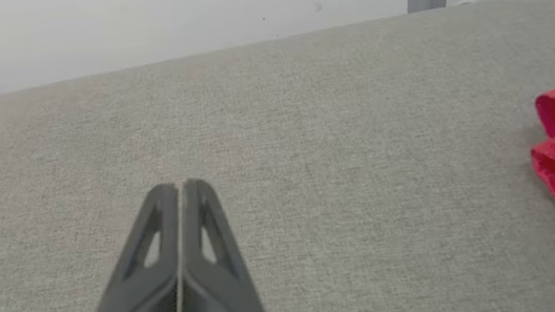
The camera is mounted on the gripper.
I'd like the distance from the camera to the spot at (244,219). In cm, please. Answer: around 27.2 cm
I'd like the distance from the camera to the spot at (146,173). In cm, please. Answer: around 30.8 cm
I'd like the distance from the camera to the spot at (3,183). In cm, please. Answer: around 31.8 cm
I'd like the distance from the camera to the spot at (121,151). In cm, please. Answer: around 32.9 cm
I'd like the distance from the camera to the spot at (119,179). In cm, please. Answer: around 30.7 cm
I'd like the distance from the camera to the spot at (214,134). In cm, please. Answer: around 33.3 cm
